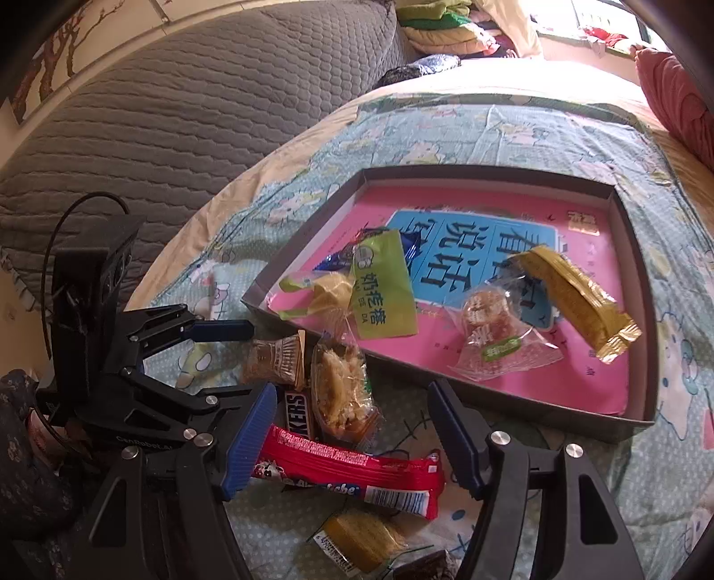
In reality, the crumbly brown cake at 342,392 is 31 millimetres wide.
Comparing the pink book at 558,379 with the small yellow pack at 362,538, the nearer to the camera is the small yellow pack.
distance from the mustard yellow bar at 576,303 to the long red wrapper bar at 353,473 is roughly 146 millimetres
